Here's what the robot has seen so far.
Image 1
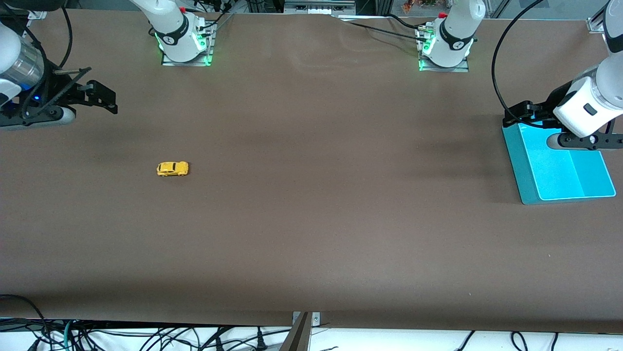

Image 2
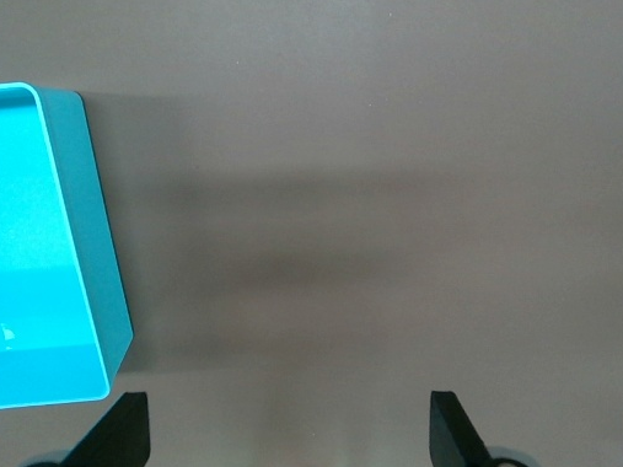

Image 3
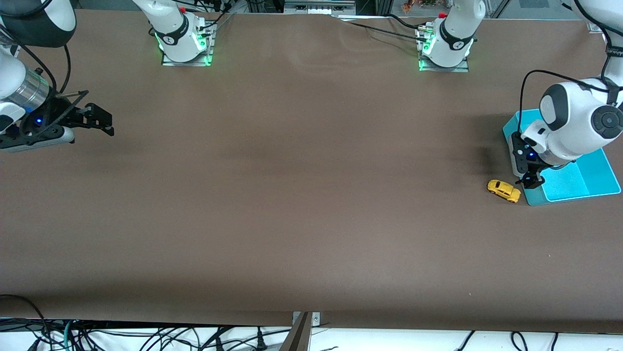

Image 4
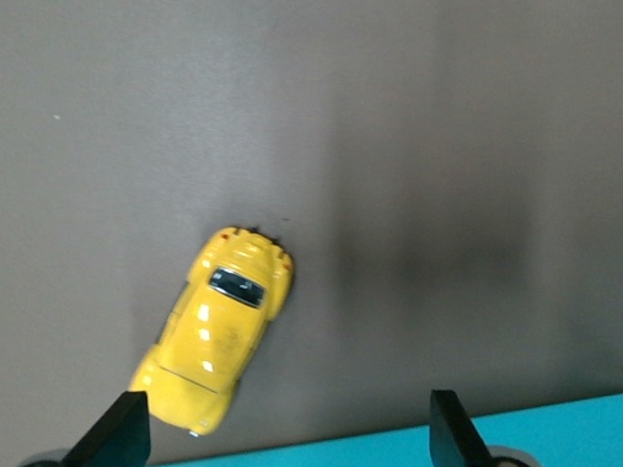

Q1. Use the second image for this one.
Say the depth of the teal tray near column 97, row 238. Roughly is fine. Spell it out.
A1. Fifty-one centimetres.

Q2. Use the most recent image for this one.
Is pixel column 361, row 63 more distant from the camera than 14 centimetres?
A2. Yes.

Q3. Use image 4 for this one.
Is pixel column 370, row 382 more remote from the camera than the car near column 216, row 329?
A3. Yes.

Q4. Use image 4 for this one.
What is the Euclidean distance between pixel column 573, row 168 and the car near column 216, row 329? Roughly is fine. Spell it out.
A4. Nineteen centimetres.

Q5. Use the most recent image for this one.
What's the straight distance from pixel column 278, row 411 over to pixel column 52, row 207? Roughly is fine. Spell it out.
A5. Sixteen centimetres.

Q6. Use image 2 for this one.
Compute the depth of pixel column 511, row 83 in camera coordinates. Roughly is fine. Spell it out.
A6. Fifty centimetres.

